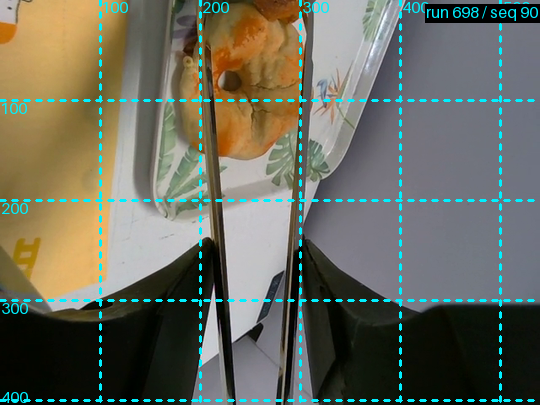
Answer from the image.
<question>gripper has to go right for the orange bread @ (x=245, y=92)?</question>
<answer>No.</answer>
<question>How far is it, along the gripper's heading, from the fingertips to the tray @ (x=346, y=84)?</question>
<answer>282 millimeters.</answer>
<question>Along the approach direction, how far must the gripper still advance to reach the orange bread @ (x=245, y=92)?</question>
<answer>133 millimeters.</answer>
